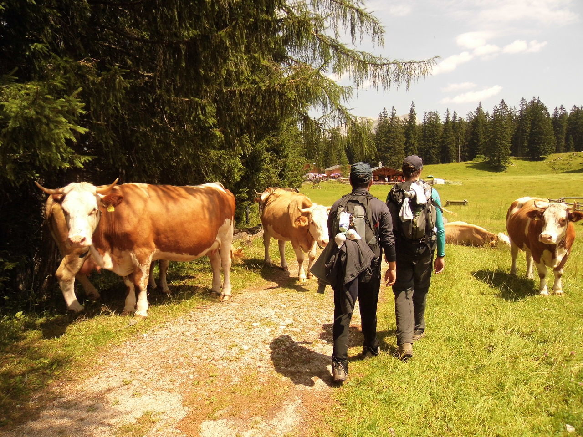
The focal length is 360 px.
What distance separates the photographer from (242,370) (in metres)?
4.04

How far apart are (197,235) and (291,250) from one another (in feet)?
19.3

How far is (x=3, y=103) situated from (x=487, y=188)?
5248 cm

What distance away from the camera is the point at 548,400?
3.39 meters

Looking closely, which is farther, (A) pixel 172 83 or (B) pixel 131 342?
(A) pixel 172 83

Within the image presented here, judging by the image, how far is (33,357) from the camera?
4051 mm

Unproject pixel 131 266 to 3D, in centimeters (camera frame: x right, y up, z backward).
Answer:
(-239, -72, -538)

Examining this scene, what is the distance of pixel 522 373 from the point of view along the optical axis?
3.83m

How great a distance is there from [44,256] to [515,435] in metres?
6.96

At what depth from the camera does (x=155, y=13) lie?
209 inches

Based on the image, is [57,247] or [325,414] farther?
[57,247]

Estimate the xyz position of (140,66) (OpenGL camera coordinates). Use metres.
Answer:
(-2.47, 2.49, -5.86)

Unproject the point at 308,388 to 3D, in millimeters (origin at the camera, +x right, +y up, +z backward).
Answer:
(174, -1788, -3762)

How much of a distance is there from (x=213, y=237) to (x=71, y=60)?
329 cm

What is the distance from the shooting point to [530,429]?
9.93ft

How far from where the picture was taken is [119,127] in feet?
18.6

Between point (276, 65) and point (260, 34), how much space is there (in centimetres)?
321

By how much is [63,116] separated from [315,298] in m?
4.80

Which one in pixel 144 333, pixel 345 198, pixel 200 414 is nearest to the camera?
pixel 200 414

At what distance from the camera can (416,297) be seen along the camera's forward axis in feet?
15.0

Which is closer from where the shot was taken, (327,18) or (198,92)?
(198,92)

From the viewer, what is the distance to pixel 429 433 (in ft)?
9.93

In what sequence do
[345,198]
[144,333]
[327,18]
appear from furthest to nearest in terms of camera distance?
1. [327,18]
2. [144,333]
3. [345,198]
